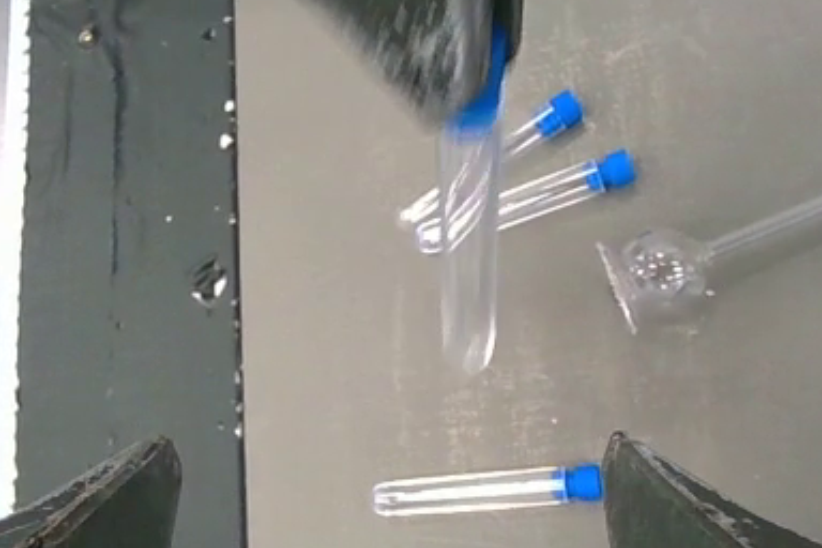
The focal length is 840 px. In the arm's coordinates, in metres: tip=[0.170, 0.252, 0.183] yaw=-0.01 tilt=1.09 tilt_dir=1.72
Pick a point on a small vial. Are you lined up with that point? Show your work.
Small vial: at (555, 118)
Where the gripper would land if lowered straight down: (530, 490)
Error right in the picture ≈ 0.015 m
Error up in the picture ≈ 0.141 m
Picture right, in the arm's axes = (cos(yaw), sin(yaw)) = (cos(-0.01), sin(-0.01)) = (1.000, -0.010)
Picture up, in the arm's axes = (-sin(yaw), cos(yaw)) = (0.010, 1.000)
Move = error right × picture right + error up × picture up = 0.015 × (1.000, -0.010) + 0.141 × (0.010, 1.000) = (0.016, 0.141) m
New position = tip + move = (0.170, 0.252) + (0.016, 0.141) = (0.186, 0.393) m
Distance to move = √(0.016² + 0.141²) = 0.142 m
Lined up (within 0.02 m)? 0.142 ≥ 0.02, so no
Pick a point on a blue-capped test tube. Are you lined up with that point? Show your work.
Blue-capped test tube: at (536, 486)
Where the gripper would land if lowered straight down: (530, 490)
Error right in the picture ≈ 0.002 m
Error up in the picture ≈ 0.001 m
Picture right, in the arm's axes = (cos(yaw), sin(yaw)) = (cos(-0.01), sin(-0.01)) = (1.000, -0.010)
Picture up, in the arm's axes = (-sin(yaw), cos(yaw)) = (0.010, 1.000)
Move = error right × picture right + error up × picture up = 0.002 × (1.000, -0.010) + 0.001 × (0.010, 1.000) = (0.002, 0.001) m
New position = tip + move = (0.170, 0.252) + (0.002, 0.001) = (0.172, 0.253) m
Distance to move = √(0.002² + 0.001²) = 0.002 m
Lined up (within 0.02 m)? 0.002 < 0.02, so yes
